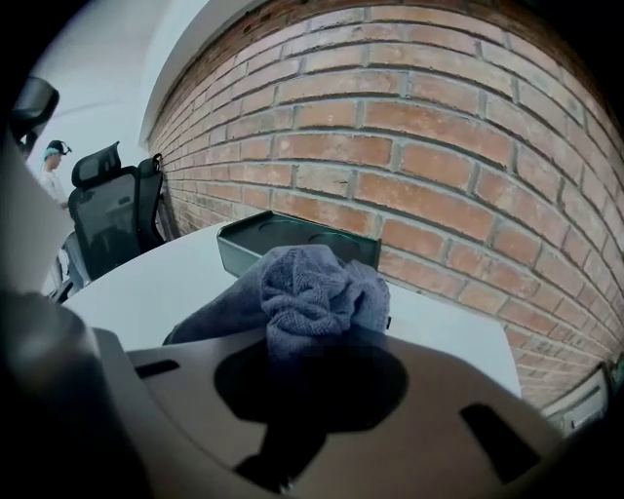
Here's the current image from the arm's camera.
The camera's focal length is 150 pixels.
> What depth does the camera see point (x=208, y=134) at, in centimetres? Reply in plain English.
Looks like 36.0cm.
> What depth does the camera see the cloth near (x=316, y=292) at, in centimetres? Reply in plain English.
Looks like 7.8cm.
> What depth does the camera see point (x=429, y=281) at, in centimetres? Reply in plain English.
Looks like 22.2cm.
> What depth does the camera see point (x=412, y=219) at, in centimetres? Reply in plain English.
Looks like 20.4cm.
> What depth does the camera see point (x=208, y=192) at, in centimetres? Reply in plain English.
Looks like 48.0cm.
